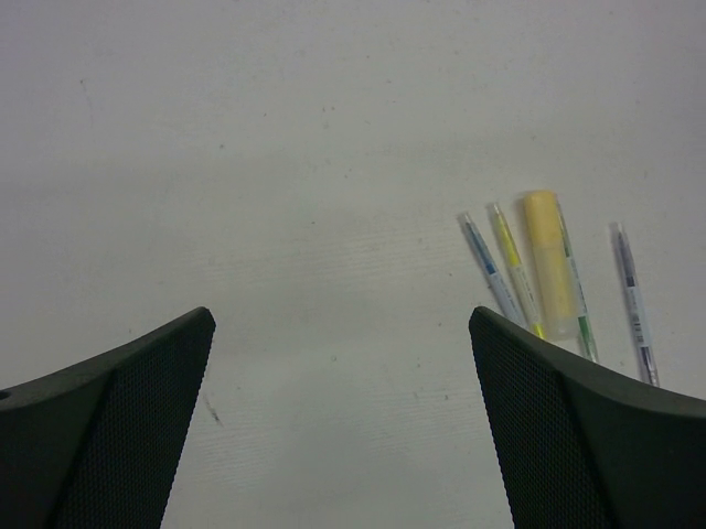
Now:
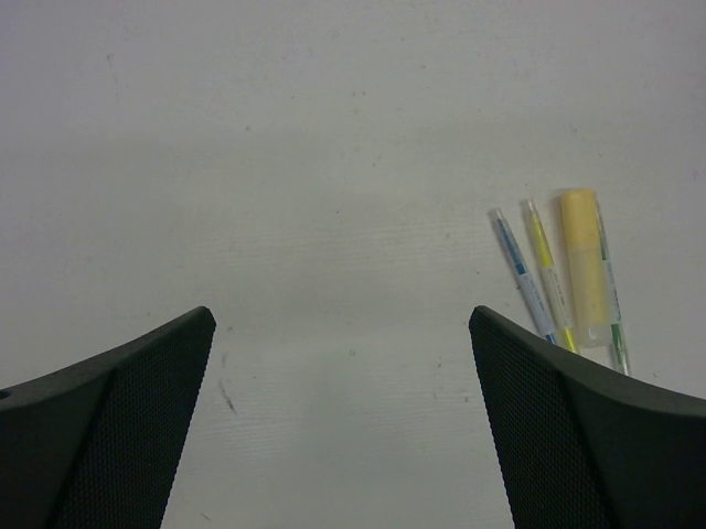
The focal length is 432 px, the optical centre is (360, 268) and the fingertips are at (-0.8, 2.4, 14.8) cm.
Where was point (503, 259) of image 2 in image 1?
[473, 260]
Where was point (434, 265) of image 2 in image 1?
[408, 269]
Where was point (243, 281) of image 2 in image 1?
[223, 294]
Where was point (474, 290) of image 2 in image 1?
[449, 291]
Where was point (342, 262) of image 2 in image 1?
[320, 271]
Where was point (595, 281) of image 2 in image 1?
[560, 277]
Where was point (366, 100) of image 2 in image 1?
[336, 115]
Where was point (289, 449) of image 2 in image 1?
[276, 457]
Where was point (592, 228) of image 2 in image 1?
[555, 227]
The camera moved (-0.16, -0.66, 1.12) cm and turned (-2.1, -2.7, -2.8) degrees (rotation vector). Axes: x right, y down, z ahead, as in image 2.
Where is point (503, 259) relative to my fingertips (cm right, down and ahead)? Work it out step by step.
In image 1: (473, 260)
Lens distortion: small
Without the rotation = (473, 260) rotated by (2.1, 2.7, 2.8) degrees = (496, 250)
Shift in y = 250 - 259 = -9 px, too small to triangulate
Estimated depth ≈ 32.7 cm
Right of the camera = (x - centre x) × depth / focal length = (503 - 360) × 32.7 / 432 = 10.8 cm
Down from the camera = (y - centre y) × depth / focal length = (259 - 268) × 32.7 / 432 = -0.7 cm
From the fingertips = (right, down, depth) - fingertips = (10.8, -0.7, 32.7) - (-0.8, 2.4, 14.8) = (11.6, -3.1, 17.9) cm
Between the fingers? no
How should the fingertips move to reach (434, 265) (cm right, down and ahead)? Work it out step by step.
In image 1: (408, 269)
Lens distortion: small
Without the rotation = (408, 269) rotated by (2.1, 2.7, 2.8) degrees = (429, 256)
Shift in y = 256 - 265 = -9 px, too small to triangulate
Estimated depth ≈ 32.5 cm
Right of the camera = (x - centre x) × depth / focal length = (434 - 360) × 32.5 / 432 = 5.6 cm
Down from the camera = (y - centre y) × depth / focal length = (265 - 268) × 32.5 / 432 = -0.2 cm
From the fingertips = (right, down, depth) - fingertips = (5.6, -0.2, 32.5) - (-0.8, 2.4, 14.8) = (6.4, -2.6, 17.7) cm
Between the fingers? no
